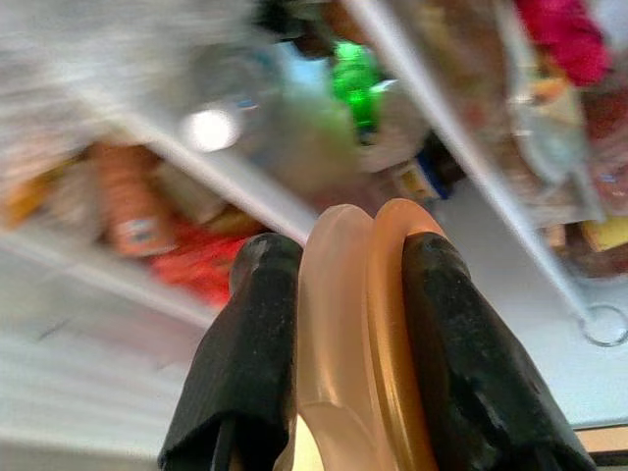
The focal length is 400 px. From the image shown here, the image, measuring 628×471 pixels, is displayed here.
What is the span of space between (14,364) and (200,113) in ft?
1.678

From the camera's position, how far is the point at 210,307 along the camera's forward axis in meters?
0.461

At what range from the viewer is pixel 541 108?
9.39 inches

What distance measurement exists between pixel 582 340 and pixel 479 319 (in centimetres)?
51.1

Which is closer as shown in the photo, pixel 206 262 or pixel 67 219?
pixel 67 219

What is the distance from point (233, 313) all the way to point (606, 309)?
1.755 ft

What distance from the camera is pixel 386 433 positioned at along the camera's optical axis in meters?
0.062

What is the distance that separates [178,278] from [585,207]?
40.0 cm

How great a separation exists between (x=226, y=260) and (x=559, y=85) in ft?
1.128

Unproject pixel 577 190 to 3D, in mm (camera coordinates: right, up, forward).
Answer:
(202, 35, 307)

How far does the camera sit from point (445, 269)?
0.072 meters

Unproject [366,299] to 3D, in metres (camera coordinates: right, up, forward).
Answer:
(0.009, -0.012, 0.075)

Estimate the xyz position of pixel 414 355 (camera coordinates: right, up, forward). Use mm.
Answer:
(16, -20, 67)

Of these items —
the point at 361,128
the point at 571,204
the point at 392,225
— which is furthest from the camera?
the point at 361,128

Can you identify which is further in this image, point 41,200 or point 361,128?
point 361,128

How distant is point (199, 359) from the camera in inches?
2.46

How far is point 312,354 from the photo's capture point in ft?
0.226

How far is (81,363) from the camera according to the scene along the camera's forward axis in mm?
596

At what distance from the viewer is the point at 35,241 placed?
1.163 feet

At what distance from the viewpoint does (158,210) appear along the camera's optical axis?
1.317 ft

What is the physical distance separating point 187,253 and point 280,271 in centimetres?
38.7

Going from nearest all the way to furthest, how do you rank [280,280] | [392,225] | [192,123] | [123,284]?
1. [280,280]
2. [392,225]
3. [192,123]
4. [123,284]

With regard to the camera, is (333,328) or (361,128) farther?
(361,128)
